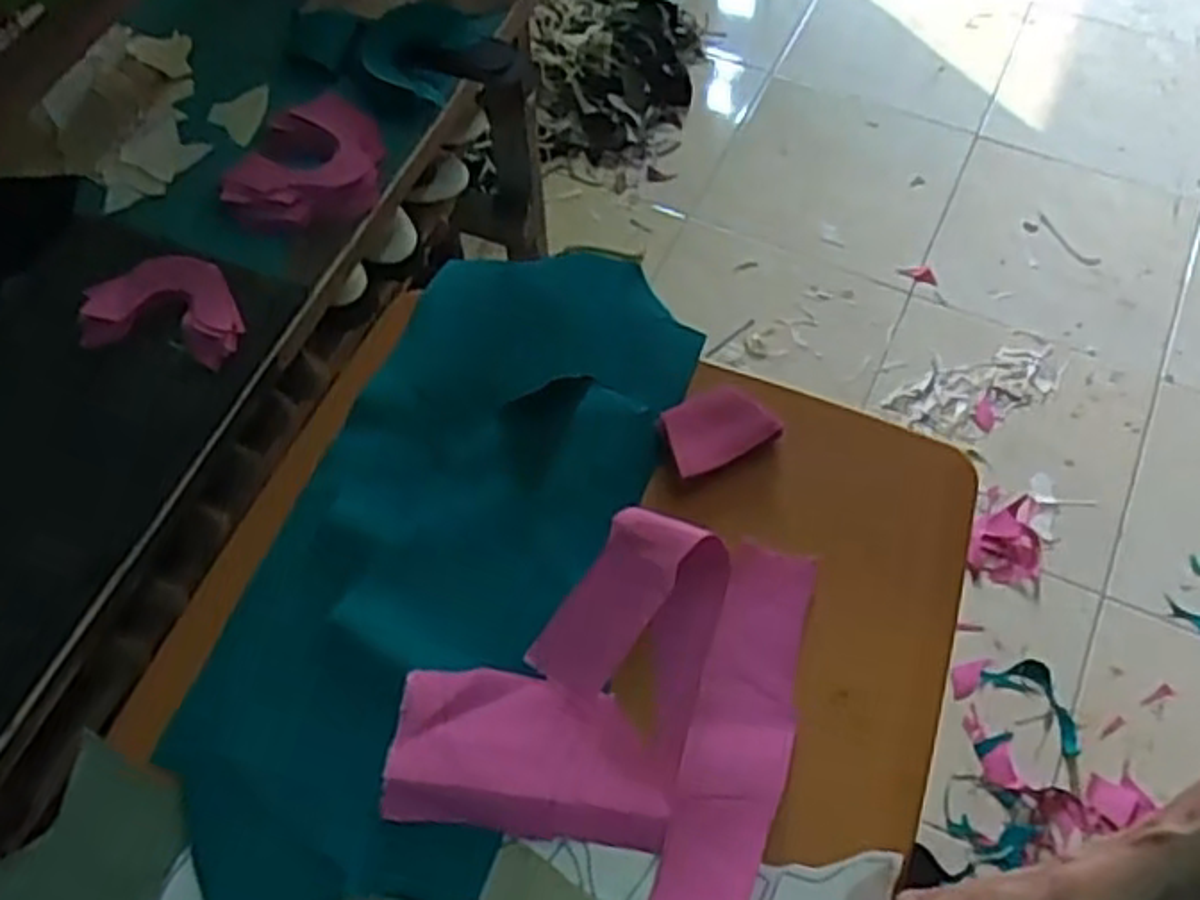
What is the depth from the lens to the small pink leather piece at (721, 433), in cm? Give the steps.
Opposite edges: (677, 472), (779, 420)
Physical size parallel to the image plane ≈ 8.2 cm
Size in the image = √((779 − 677)² + (472 − 420)²) = 114 px
Focal length ≈ 1020 px
Distance from the camera = focal length × physical size ÷ size in the image = 1020 × 8.2 ÷ 114 = 73.4 cm
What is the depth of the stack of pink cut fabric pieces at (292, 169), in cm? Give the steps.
Opposite edges: (222, 178), (379, 177)
Physical size parallel to the image plane ≈ 15.5 cm
Size in the image = √((379 − 222)² + (178 − 177)²) = 157 px
Distance from the camera = focal length × physical size ÷ size in the image = 1020 × 15.5 ÷ 157 = 100.7 cm
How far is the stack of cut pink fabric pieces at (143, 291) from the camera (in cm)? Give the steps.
Opposite edges: (84, 296), (245, 325)
Physical size parallel to the image plane ≈ 14.5 cm
Size in the image = √((245 − 84)² + (325 − 296)²) = 164 px
Distance from the camera = focal length × physical size ÷ size in the image = 1020 × 14.5 ÷ 164 = 90.2 cm
